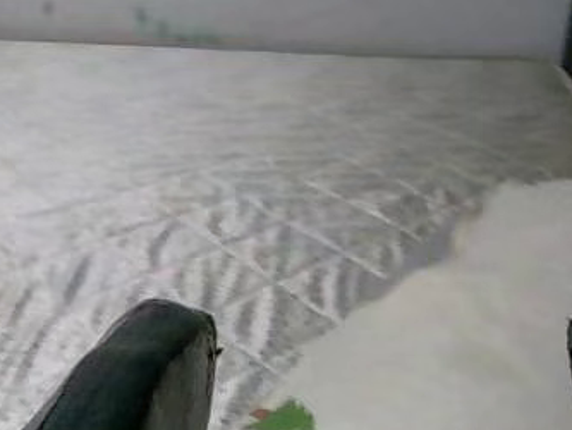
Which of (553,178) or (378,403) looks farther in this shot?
(553,178)

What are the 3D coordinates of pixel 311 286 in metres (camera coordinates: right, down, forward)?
(0.028, 0.077, 0.738)

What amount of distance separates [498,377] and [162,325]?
0.341 meters

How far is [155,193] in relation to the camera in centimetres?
91.3

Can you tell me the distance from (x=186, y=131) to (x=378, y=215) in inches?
14.02

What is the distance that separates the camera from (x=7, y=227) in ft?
2.781

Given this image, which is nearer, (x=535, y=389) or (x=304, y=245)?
(x=535, y=389)

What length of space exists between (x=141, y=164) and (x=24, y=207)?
0.167m

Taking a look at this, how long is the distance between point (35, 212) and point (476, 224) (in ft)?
1.776

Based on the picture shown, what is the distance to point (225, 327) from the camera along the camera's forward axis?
681mm

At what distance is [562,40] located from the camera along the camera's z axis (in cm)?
133.7

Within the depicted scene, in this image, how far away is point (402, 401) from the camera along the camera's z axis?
392mm

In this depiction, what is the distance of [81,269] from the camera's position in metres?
0.772

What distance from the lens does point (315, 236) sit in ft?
2.697

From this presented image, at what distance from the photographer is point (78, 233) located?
2.737 feet

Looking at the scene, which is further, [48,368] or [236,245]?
[236,245]

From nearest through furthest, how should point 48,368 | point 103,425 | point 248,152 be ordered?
point 103,425
point 48,368
point 248,152

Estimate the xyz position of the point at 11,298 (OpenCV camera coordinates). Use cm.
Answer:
(-27.7, 8.6, 72.9)

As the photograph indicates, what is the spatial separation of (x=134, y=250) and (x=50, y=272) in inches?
3.58

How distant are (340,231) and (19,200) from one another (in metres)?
0.402

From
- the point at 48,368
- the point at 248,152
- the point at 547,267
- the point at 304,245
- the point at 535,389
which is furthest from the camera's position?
the point at 248,152

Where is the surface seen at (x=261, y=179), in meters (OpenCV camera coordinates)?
(-0.030, -0.044, 0.943)

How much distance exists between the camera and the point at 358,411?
0.396 metres
